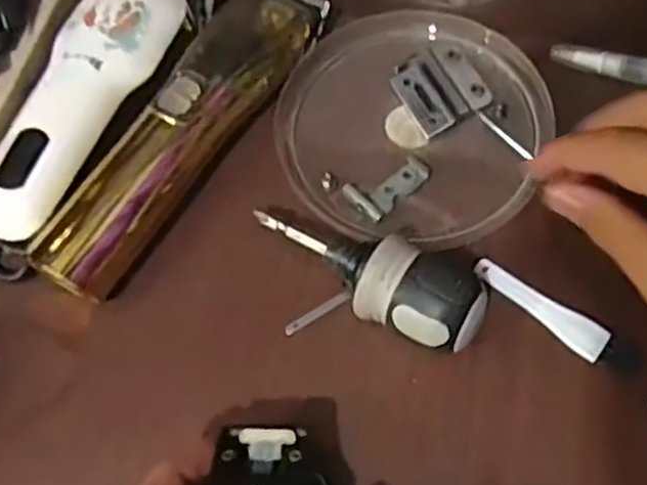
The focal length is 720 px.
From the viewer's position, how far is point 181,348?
12.85 inches

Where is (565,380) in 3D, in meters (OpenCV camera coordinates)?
(0.104, 0.059, 0.298)

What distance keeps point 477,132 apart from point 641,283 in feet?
0.419

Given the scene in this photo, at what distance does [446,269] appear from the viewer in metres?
0.288

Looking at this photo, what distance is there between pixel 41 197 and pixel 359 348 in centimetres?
15.2

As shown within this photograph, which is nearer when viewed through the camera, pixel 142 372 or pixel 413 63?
pixel 142 372

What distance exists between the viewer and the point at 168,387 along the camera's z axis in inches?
12.68

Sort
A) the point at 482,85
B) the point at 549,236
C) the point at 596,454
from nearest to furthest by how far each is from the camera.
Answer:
the point at 596,454 → the point at 549,236 → the point at 482,85

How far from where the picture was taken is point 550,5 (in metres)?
0.353

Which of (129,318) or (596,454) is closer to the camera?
(596,454)

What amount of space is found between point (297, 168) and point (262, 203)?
2.4 centimetres

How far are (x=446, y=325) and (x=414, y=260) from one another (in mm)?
30

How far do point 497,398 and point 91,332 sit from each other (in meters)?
0.178

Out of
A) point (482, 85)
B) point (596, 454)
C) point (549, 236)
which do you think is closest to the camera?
point (596, 454)

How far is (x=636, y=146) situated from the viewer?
236 millimetres

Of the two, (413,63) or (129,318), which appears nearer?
(129,318)

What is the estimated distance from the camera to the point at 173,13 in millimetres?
360

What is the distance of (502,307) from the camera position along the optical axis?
31.3 cm

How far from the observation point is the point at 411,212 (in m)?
0.337

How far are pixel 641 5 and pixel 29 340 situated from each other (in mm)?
324

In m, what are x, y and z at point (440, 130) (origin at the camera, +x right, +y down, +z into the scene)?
(0.059, -0.056, 0.350)

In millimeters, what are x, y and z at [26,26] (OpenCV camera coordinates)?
(-141, -105, 365)

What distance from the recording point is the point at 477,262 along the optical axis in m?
0.324
